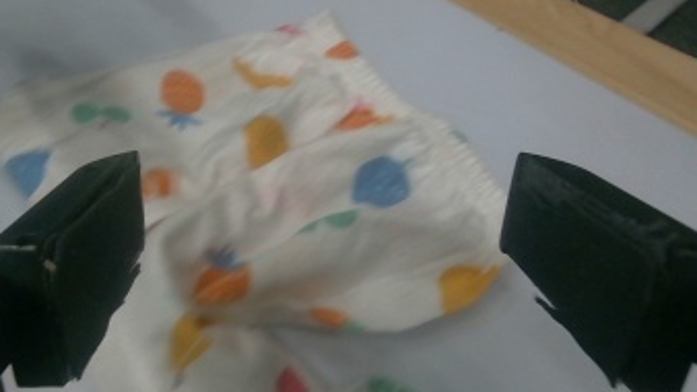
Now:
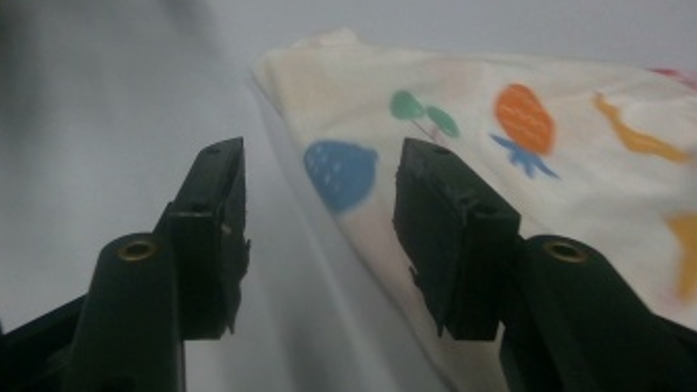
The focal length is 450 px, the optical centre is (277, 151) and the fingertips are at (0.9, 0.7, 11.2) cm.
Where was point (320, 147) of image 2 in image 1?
[16, 159]
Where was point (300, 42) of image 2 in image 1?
[7, 94]
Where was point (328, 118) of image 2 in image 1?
[23, 138]
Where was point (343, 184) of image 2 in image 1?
[27, 178]
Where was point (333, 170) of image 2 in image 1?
[20, 171]
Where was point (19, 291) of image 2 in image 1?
out of view
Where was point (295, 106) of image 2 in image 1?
out of view
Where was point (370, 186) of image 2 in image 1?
[43, 176]
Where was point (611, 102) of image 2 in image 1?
[244, 60]
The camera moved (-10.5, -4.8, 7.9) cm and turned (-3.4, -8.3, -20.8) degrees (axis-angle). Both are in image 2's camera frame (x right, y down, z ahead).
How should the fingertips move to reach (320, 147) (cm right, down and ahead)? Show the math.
In image 1: (16, 159)
Lens distortion: small
Without the rotation = (16, 159) rotated by (3.4, 8.3, 20.8) degrees = (112, 57)
Shift in x = 112 − 320 = -208 px
Pixels from centre = 112 − 277 = -165 px
Depth = (focal length × move right − pixels from centre × move ahead) / shift = (450 × (-10.5) − (-165) × 7.9) / (-208) = (-4725 − (-1303.5)) / (-208) = -3421.5 / (-208) = 16.4 cm
Right of the camera = (x − centre x) × depth / focal length = (320 − 277) × 16.4 / 450 = 1.6 cm
Down from the camera = (y − centre y) × depth / focal length = (147 − 151) × 16.4 / 450 = -0.1 cm
Offset = (right, down, depth) − fingertips = (1.6, -0.1, 16.4) − (0.9, 0.7, 11.2) = (0.7, -0.8, 5.2) cm
Between the fingers? no
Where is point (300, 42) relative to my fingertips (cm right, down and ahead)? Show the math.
In image 1: (7, 94)
Lens distortion: small
Without the rotation = (7, 94) rotated by (3.4, 8.3, 20.8) degrees = (124, -5)
Shift in x = 124 − 300 = -176 px
Pixels from centre = 124 − 277 = -153 px
Depth = (focal length × move right − pixels from centre × move ahead) / shift = (450 × (-10.5) − (-153) × 7.9) / (-176) = (-4725 − (-1208.7)) / (-176) = -3516.3 / (-176) = 20.0 cm
Right of the camera = (x − centre x) × depth / focal length = (300 − 277) × 20.0 / 450 = 1.0 cm
Down from the camera = (y − centre y) × depth / focal length = (42 − 151) × 20.0 / 450 = -4.8 cm
Offset = (right, down, depth) − fingertips = (1.0, -4.8, 20.0) − (0.9, 0.7, 11.2) = (0.1, -5.5, 8.8) cm
Between the fingers? no
